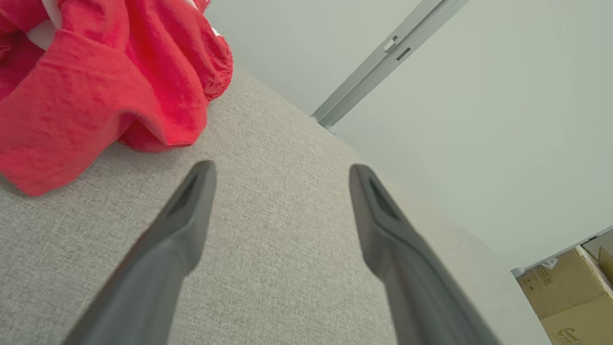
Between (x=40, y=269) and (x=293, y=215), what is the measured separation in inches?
7.32

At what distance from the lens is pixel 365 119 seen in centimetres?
79.6

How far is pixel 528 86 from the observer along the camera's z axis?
2.447 feet

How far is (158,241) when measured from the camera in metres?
0.075

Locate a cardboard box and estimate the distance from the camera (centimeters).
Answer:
[585,304], 103.3 centimeters

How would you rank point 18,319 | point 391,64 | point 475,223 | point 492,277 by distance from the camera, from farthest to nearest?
point 475,223
point 391,64
point 492,277
point 18,319

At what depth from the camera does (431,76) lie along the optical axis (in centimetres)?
72.4

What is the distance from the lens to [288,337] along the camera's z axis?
8.65 inches

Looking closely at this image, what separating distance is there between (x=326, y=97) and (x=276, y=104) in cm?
35.6

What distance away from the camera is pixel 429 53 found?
2.245 ft

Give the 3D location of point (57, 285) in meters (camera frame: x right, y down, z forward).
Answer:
(-0.117, 0.054, 0.146)

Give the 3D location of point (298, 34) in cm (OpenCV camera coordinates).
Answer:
(-1.4, -25.5, 61.1)

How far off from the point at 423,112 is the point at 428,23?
216 mm

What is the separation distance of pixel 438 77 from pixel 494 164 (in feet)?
1.041

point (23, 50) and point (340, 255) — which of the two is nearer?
point (23, 50)

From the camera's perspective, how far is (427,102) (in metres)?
0.770

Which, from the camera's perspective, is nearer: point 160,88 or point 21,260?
point 21,260

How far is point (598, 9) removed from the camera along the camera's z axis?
0.634 meters
